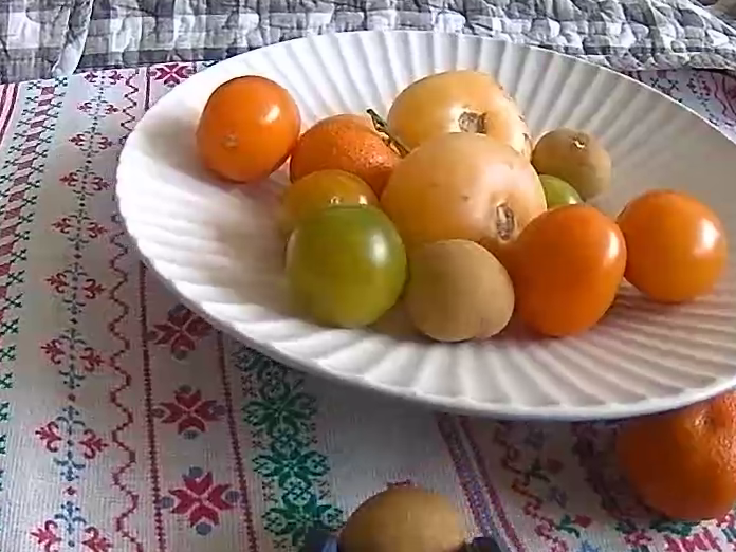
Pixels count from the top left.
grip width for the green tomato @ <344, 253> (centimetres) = 2.9
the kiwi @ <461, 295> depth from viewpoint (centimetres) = 19.3
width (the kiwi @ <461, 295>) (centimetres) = 2.7
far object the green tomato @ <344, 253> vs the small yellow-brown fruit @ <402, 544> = green tomato
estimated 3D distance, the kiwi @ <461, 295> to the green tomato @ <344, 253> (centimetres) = 3.1
